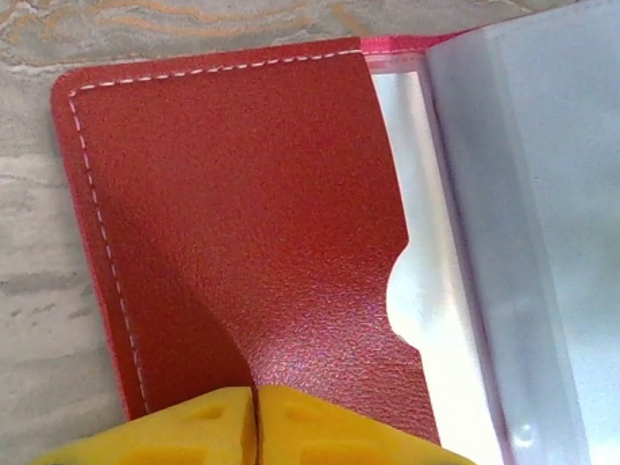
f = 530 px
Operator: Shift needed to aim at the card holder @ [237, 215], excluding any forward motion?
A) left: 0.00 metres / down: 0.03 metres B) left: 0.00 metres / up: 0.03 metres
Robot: B) left: 0.00 metres / up: 0.03 metres
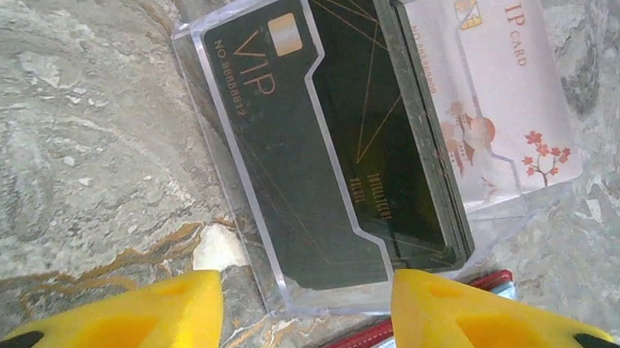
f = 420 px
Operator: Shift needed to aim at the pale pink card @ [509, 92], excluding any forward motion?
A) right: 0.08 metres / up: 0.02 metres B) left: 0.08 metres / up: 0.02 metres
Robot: A) right: 0.08 metres / up: 0.02 metres
